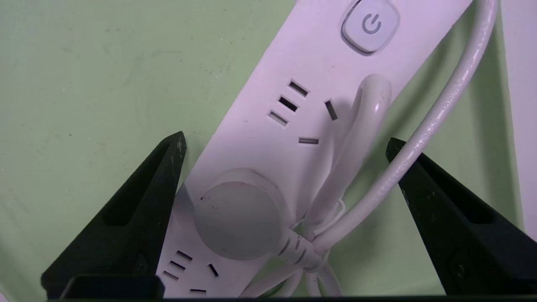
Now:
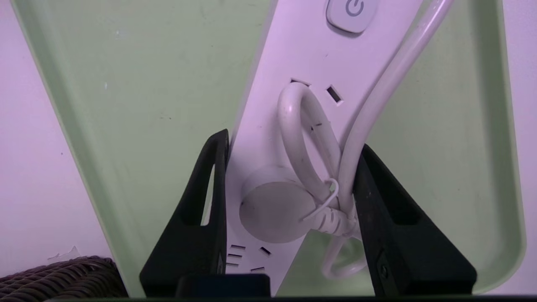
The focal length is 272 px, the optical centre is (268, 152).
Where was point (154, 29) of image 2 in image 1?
[36, 42]
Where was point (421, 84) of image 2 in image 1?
hidden
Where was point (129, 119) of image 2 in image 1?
[33, 164]
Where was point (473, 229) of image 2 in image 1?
hidden
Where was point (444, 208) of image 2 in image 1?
hidden
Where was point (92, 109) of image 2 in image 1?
out of view
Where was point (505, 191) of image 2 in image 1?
[503, 188]
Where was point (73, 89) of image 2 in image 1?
out of view
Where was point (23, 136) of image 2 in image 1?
out of view
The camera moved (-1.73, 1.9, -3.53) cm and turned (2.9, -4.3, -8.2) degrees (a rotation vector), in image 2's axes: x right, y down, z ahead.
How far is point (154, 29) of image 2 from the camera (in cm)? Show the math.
In image 1: (36, 42)
Lens distortion: small
Without the rotation = (36, 42) rotated by (-2.9, 4.3, 8.2) degrees = (89, 35)
Shift in x = 89 - 154 = -65 px
Pixels from centre = 89 - 268 = -179 px
Depth = (focal length * move right - pixels from centre * move ahead) / shift = (272 * (-1.73) - (-179) * (-3.53)) / (-65) = (-470.56 - 631.87) / (-65) = -1102.43 / (-65) = 17.0 cm
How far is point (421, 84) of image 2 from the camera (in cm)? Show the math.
In image 1: hidden, so can't triangulate
Estimated depth: about 15.5 cm
